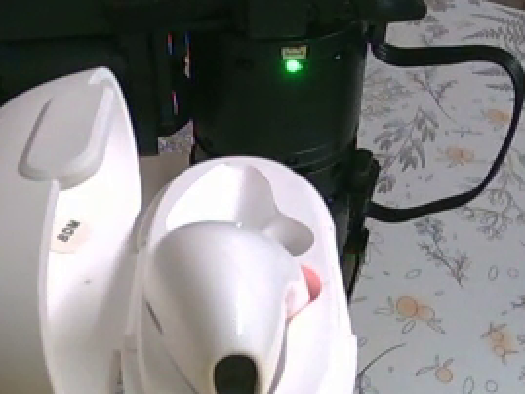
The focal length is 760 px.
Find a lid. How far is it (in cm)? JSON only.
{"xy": [20, 275], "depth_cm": 5.5}
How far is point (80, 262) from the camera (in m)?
0.064
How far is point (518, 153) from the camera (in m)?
0.499
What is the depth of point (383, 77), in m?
0.560
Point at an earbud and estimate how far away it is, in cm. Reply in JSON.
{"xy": [225, 289], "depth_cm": 6.0}
